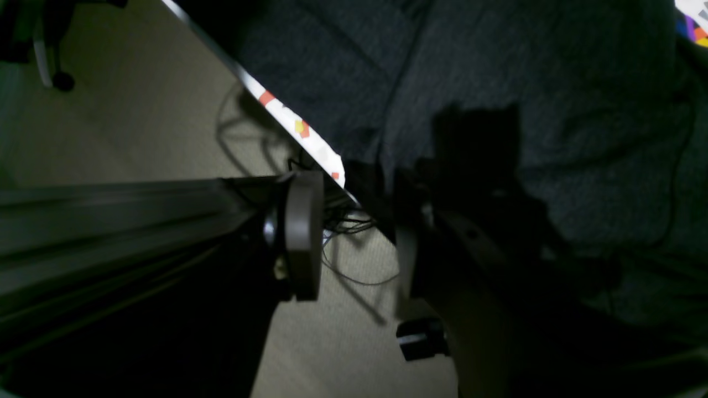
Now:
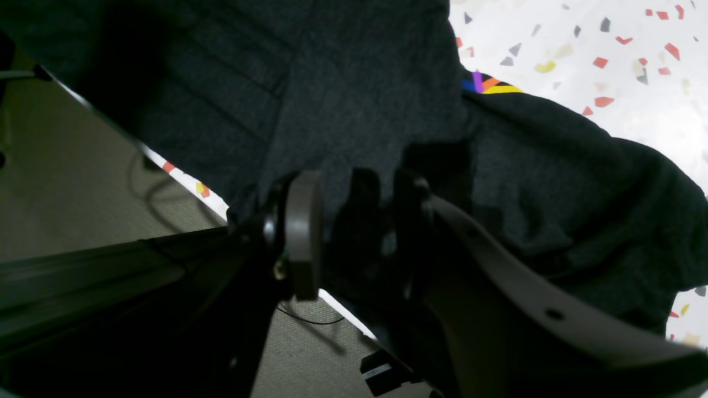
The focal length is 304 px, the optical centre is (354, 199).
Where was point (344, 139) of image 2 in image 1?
[495, 81]
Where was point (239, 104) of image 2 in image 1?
[361, 24]
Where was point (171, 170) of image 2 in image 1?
[268, 102]
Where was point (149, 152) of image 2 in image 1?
[247, 79]
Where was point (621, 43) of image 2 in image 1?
out of view
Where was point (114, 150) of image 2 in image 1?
[184, 86]
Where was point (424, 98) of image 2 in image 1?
[624, 32]
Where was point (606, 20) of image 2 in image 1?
out of view
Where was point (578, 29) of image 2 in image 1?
out of view
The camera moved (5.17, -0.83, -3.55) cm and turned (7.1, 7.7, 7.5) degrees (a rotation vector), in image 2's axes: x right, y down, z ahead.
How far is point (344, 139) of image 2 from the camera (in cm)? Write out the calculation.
Same point in image 1: (495, 81)
Lens distortion: small
Without the rotation = (495, 81) rotated by (-7.1, -7.7, -7.5) degrees = (431, 114)
Disparity in x = 431 - 344 = 87 px
Pixels from centre = 431 - 354 = 77 px
Depth = (focal length · move right - pixels from centre · move ahead) / disparity = (304 · 5.17 - 77 · (-3.55)) / 87 = (1571.68 - (-273.35)) / 87 = 1845.03 / 87 = 21.2 cm
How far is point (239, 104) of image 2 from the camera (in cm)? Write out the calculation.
Same point in image 1: (361, 24)
Lens distortion: small
Without the rotation = (361, 24) rotated by (-7.1, -7.7, -7.5) degrees = (301, 73)
Disparity in x = 301 - 239 = 62 px
Pixels from centre = 301 - 354 = -53 px
Depth = (focal length · move right - pixels from centre · move ahead) / disparity = (304 · 5.17 - (-53) · (-3.55)) / 62 = (1571.68 - 188.15) / 62 = 1383.53 / 62 = 22.3 cm
